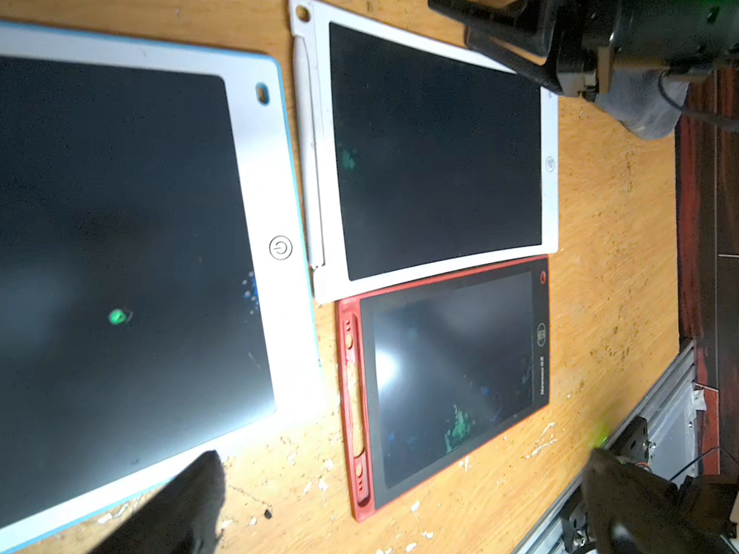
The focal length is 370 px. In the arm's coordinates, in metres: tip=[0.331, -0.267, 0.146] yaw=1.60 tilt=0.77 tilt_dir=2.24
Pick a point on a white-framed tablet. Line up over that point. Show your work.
White-framed tablet: pixel (88, 317)
Going straight down, the gripper lands at: (250, 350)
Offset right in the image: about -0.066 m
Offset up in the image: about 0.025 m
Image right, in the arm's axes = (cos(yaw), sin(yaw)) = (cos(1.60), sin(1.60)) = (-0.029, 1.000)
Image up, in the arm's axes = (-sin(yaw), cos(yaw)) = (-1.000, -0.029)
Move = offset right * image right + offset up * image up = -0.066 * (-0.029, 1.000) + 0.025 * (-1.000, -0.029) = (-0.023, -0.067) m
New position = tip + move = (0.331, -0.267) + (-0.023, -0.067) = (0.308, -0.334) m
Distance to move = sqrt((-0.023)^2 + (-0.067)^2) = 0.071 m
Lined up before moving (within 0.02 m)? 0.071 >= 0.02, so no
